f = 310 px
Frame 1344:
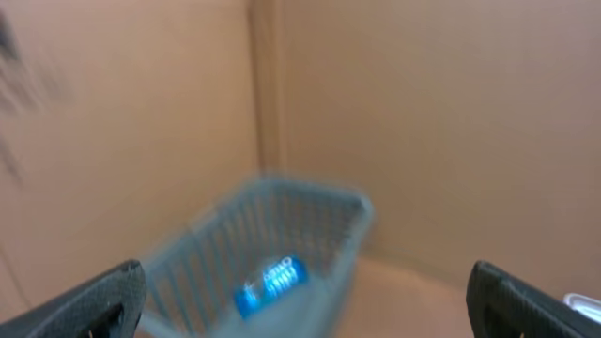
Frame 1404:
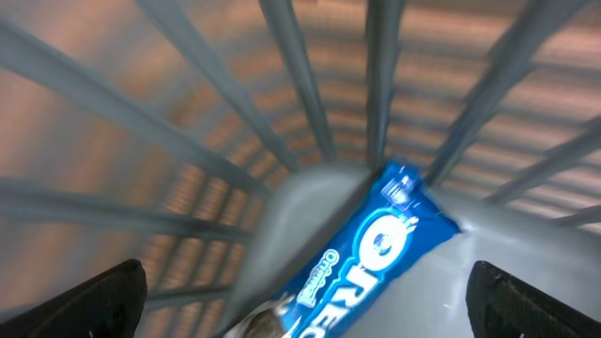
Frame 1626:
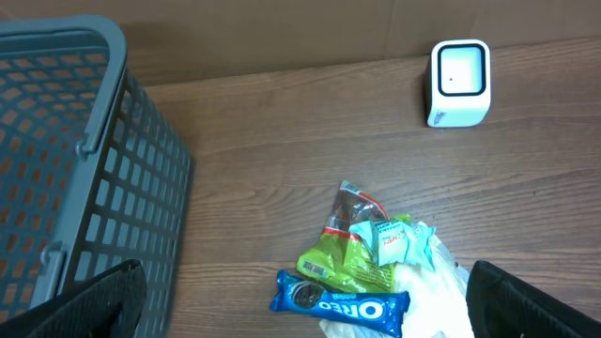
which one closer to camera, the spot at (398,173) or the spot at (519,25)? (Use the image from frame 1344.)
the spot at (519,25)

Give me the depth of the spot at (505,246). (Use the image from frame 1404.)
18.2 cm

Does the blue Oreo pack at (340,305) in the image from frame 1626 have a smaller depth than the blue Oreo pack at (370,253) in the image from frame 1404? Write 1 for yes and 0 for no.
0

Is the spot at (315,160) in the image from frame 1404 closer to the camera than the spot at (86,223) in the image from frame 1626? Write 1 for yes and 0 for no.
1

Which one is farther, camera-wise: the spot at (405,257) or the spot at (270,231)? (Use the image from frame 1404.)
the spot at (270,231)

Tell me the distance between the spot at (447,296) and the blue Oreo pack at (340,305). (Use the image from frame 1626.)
14.6 cm

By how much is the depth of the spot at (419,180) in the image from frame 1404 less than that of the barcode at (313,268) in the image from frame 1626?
28.1 cm

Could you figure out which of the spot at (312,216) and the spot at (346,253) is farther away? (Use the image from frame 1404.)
the spot at (312,216)

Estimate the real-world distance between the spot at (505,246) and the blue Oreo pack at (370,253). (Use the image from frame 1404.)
9.0 cm

